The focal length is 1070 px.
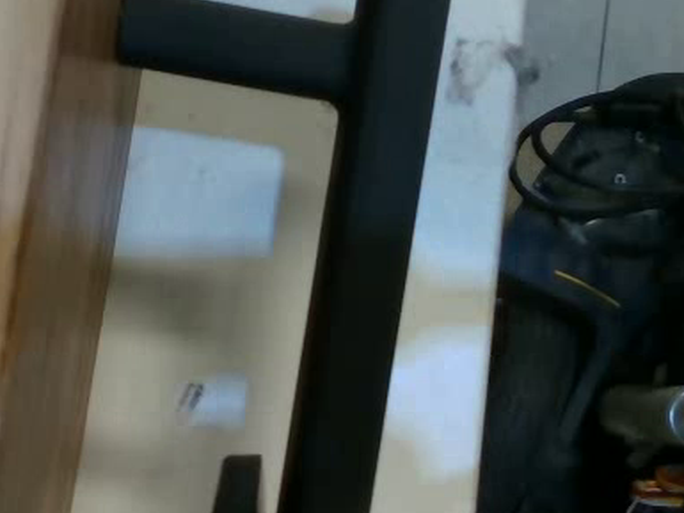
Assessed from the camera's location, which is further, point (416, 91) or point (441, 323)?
point (441, 323)

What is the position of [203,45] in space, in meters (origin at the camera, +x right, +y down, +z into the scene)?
(-0.023, -0.035, 0.180)

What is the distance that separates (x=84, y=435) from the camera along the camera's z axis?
9.59 inches

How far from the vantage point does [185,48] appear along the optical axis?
179 millimetres

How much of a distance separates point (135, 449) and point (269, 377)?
35 millimetres

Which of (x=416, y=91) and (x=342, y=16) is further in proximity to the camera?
(x=342, y=16)

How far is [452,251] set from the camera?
25.5 centimetres

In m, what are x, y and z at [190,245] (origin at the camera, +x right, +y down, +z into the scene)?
(-0.035, -0.003, 0.249)

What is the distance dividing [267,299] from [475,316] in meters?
0.049

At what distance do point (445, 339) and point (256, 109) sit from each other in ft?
0.230

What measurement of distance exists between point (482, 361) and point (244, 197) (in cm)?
6.8

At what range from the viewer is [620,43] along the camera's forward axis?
87.0 cm

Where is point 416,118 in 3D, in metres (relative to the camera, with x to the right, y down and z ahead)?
(0.012, -0.023, 0.179)

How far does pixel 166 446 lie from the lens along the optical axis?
24.7cm

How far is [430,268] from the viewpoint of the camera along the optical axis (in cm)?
25.5

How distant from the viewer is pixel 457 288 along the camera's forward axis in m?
0.255

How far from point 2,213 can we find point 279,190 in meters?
0.139

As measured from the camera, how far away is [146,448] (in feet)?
0.808

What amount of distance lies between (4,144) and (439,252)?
0.501 feet

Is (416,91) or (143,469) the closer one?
(416,91)

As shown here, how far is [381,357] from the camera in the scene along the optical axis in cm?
17.8
